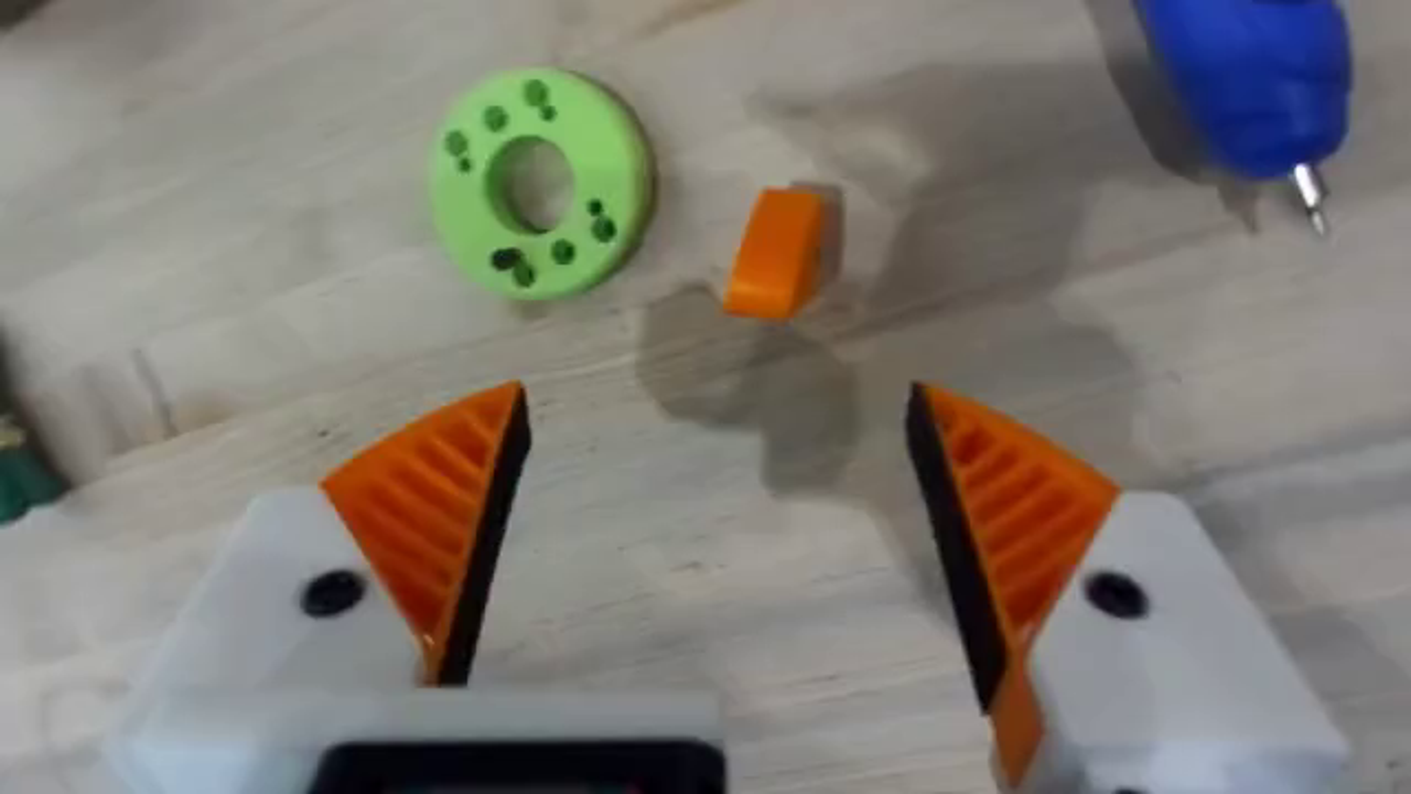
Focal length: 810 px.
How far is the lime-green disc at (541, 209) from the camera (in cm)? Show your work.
Real size: about 8.7 cm
Edge pixels: (541, 69), (541, 298)
Size in the image = 298 - 69 = 229 px
Depth = focal length * real size / size in the image = 810 * 8.7 / 229 = 30.8 cm
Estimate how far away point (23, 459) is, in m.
0.40
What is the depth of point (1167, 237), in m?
0.29
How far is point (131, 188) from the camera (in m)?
0.37
